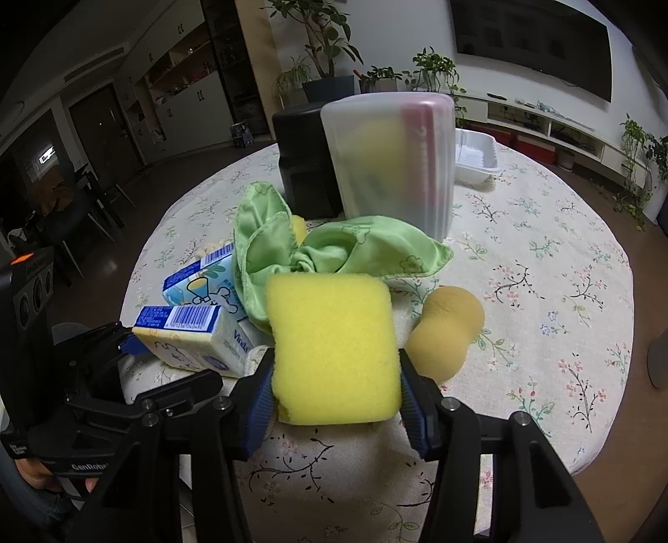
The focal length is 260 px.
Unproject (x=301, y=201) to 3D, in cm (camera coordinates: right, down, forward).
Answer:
(-3.4, -9.3, 25.4)

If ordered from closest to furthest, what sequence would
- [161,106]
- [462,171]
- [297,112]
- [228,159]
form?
[297,112] < [462,171] < [228,159] < [161,106]

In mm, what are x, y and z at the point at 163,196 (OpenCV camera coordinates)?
(-1661, -915, 1956)

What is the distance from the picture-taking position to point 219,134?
2.420 meters

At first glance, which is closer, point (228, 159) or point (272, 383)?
point (272, 383)

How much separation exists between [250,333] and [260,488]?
10.1cm

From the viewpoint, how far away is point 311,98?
5.306ft

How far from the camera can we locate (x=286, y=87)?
1.801 metres

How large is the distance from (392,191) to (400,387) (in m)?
0.149

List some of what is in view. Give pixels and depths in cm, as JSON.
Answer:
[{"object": "white tray", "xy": [475, 159], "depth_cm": 32.6}, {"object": "round floral table", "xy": [542, 272], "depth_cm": 17.0}, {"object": "translucent plastic bin", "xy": [392, 163], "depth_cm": 16.8}, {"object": "black container", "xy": [300, 163], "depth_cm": 22.7}, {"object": "tan peanut-shaped sponge", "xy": [444, 330], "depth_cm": 12.1}, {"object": "yellow sponge", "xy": [332, 349], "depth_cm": 9.3}]

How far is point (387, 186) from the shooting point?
0.184 metres

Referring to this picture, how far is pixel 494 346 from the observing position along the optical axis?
0.142m

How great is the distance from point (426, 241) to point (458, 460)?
0.380ft

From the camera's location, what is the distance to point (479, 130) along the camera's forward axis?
55.16 inches

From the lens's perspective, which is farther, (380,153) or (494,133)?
(494,133)

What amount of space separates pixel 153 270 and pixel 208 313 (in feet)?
0.699

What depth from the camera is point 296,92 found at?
1.842m

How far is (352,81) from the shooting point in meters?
1.562
